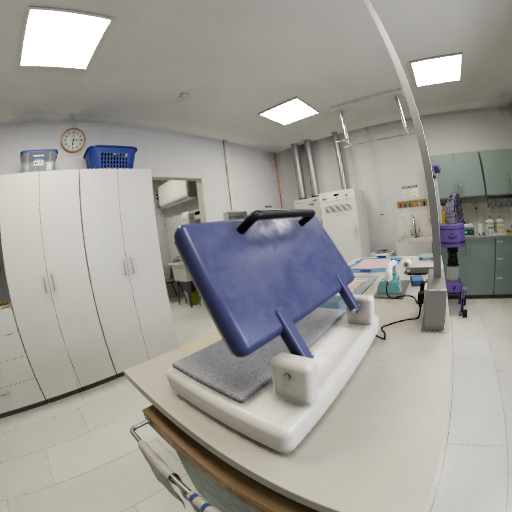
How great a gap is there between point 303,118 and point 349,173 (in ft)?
4.372

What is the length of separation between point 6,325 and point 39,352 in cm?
37.4

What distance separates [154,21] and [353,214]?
3.387m

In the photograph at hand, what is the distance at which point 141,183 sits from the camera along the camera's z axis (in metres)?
2.284

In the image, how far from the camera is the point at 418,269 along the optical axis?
4.481ft

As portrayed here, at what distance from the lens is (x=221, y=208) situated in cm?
371.9

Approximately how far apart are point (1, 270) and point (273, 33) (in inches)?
125.51

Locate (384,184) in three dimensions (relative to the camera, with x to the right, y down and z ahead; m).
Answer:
(2.095, -1.165, 3.580)

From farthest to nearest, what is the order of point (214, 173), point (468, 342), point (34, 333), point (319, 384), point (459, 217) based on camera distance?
point (214, 173) > point (459, 217) > point (468, 342) > point (34, 333) > point (319, 384)

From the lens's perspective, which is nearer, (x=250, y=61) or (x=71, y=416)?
(x=71, y=416)

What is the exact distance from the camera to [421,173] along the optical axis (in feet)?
10.299

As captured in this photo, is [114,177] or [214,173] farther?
[214,173]

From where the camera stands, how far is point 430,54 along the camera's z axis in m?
1.414

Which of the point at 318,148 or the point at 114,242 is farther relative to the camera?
the point at 318,148

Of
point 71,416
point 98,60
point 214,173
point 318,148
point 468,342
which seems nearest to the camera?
point 98,60

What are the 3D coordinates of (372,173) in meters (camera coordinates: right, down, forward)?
(1.934, -1.370, 3.674)

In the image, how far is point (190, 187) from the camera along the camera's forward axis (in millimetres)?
4196

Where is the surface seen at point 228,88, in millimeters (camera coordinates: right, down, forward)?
(-291, -1771, 2214)

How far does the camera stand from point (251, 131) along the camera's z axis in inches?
139.40

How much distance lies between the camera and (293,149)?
4337 mm

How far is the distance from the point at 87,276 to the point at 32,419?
144.5 centimetres

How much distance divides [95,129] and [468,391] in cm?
427.8

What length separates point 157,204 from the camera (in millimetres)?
4981
